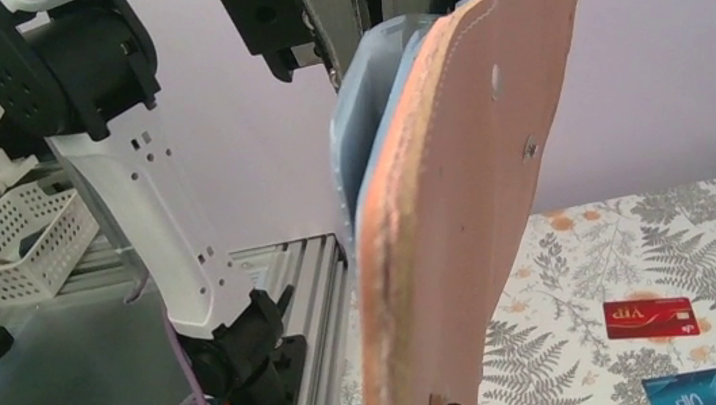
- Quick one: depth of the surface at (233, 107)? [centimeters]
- The camera is 77.0 centimeters from the surface at (233, 107).
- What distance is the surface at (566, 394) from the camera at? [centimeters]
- Around 51.6 centimeters.
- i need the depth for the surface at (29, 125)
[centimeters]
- Roughly 41.1 centimeters from the viewpoint.
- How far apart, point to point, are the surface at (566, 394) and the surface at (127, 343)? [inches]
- Around 21.8 inches, point to point.
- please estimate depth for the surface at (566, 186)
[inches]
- About 30.9 inches.
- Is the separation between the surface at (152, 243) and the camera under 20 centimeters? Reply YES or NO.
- NO
